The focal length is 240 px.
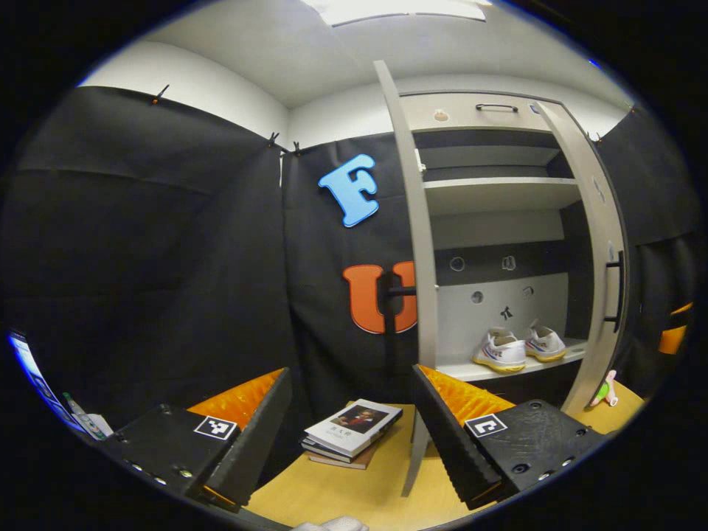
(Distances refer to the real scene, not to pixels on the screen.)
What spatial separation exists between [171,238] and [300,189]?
63.6cm

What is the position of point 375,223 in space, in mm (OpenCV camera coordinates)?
(90, -196, 956)

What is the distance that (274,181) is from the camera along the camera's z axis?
0.93m

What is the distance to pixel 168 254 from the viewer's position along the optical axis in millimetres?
507

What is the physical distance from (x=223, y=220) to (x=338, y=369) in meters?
0.83

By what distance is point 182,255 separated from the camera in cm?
54.8

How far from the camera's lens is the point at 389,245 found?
3.088 feet

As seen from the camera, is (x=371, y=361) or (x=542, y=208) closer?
(x=542, y=208)

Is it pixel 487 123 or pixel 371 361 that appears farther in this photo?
pixel 371 361

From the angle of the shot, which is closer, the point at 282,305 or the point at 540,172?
the point at 540,172

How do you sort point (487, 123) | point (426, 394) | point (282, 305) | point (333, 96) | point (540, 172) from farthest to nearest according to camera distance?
point (333, 96) → point (282, 305) → point (540, 172) → point (487, 123) → point (426, 394)

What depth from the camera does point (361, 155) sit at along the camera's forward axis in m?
0.97

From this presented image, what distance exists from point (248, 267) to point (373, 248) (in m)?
0.49

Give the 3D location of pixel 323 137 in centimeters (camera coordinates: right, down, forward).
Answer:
(-19.4, -91.6, 127.6)

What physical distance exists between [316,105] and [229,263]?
145.7 centimetres

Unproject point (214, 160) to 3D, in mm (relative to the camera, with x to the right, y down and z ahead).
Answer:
(-479, -415, 635)

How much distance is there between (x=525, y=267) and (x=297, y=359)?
0.96 meters

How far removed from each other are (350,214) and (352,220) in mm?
27

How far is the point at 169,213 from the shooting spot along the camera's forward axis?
507mm

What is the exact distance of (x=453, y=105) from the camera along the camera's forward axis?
1.259ft

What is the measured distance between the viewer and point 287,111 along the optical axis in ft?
4.55

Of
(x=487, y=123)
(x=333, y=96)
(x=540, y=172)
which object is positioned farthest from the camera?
(x=333, y=96)

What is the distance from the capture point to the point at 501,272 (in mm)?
586
